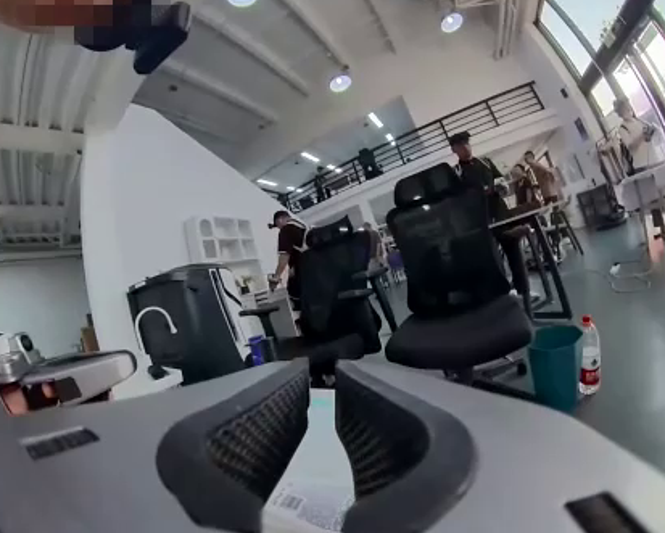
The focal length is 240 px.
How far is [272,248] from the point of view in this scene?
405.9 cm

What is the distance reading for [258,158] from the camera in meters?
7.324

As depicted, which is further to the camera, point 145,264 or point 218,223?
point 218,223

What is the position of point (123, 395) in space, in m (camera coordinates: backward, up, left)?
(-0.775, -0.575, 0.876)

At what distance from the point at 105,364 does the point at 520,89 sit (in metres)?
7.508

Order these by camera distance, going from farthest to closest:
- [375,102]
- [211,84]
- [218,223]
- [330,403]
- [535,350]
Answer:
[375,102], [211,84], [218,223], [535,350], [330,403]

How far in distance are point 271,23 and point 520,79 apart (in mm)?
6018

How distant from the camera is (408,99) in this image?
5313 millimetres

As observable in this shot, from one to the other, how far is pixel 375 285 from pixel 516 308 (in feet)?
1.820

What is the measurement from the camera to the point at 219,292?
164.4 centimetres

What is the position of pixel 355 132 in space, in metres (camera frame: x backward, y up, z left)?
(-6.762, 4.069, -0.730)

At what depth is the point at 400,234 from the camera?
1.276 meters

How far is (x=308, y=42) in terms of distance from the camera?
14.665 ft

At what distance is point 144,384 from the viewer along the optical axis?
90.4 centimetres

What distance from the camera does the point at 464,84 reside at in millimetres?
4657

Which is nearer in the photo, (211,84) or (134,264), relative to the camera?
(134,264)

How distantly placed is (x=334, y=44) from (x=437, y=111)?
3044 millimetres

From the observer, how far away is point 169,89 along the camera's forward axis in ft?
13.730

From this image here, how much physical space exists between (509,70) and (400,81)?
283.2 centimetres

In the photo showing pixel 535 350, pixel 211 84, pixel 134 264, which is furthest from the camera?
pixel 211 84

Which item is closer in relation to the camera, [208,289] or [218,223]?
[208,289]

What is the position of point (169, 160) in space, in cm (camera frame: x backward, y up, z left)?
(-272.5, 142.7, 222.7)

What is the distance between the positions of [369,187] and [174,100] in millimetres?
5552
